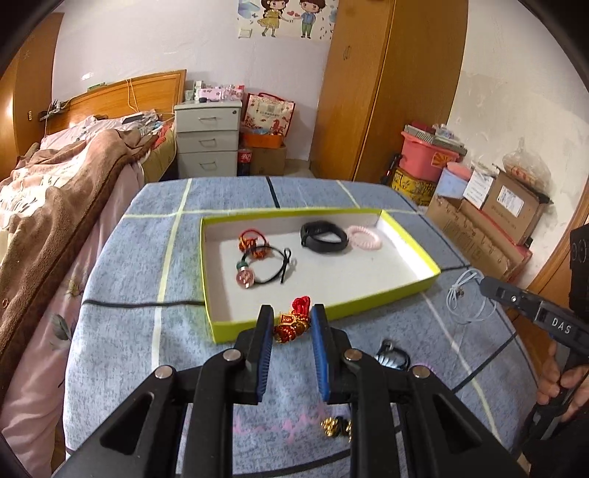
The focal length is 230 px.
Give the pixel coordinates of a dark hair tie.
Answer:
[391,357]

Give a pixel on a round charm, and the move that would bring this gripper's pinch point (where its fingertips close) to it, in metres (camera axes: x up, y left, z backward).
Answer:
(245, 277), offset (0.010, 0.046, -0.098)

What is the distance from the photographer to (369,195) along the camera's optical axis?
1.490ft

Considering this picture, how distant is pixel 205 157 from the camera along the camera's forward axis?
1.217 m

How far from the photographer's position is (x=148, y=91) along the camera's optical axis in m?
1.060

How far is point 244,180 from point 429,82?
1193mm

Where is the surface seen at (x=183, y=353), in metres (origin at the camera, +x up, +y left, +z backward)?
(-0.086, 0.092, -0.165)

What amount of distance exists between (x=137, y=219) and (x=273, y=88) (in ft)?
5.310

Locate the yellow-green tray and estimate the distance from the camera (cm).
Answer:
(411, 284), 22.5 cm

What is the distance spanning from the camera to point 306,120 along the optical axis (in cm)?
160.1

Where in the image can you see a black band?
(323, 236)

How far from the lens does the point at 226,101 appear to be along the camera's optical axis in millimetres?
1135

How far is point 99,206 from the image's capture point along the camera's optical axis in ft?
1.428

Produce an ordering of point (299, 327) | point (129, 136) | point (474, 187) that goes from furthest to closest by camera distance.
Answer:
point (129, 136)
point (474, 187)
point (299, 327)

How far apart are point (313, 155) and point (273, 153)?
0.371 metres

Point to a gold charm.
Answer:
(333,426)

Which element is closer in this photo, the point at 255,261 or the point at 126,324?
the point at 126,324

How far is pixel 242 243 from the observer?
0.250 metres

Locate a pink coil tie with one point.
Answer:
(363, 236)

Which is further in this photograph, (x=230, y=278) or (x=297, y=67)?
(x=297, y=67)

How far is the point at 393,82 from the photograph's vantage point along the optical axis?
783mm

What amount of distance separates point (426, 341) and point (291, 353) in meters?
0.153

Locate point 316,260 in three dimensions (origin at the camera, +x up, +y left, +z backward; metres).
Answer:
(-0.009, -0.031, -0.275)
